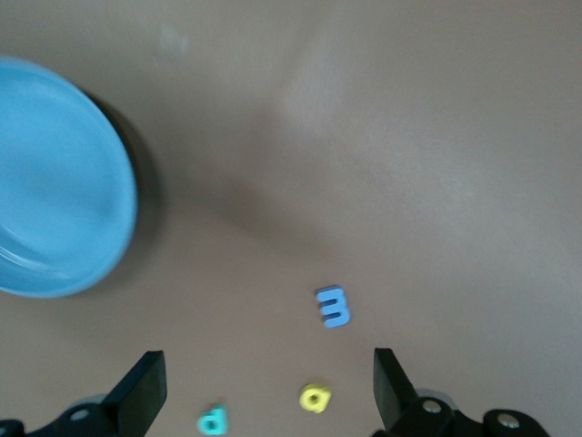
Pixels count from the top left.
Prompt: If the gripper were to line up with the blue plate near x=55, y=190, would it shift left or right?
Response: Left

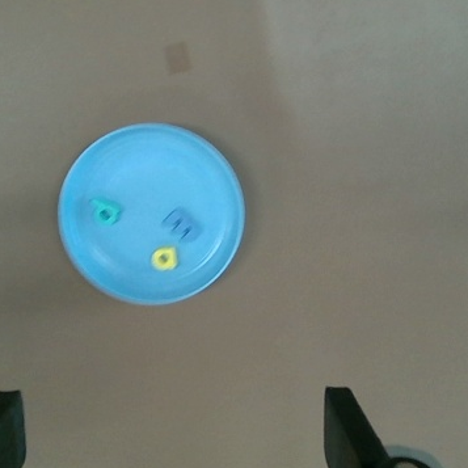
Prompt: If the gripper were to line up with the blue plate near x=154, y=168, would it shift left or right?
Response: Left

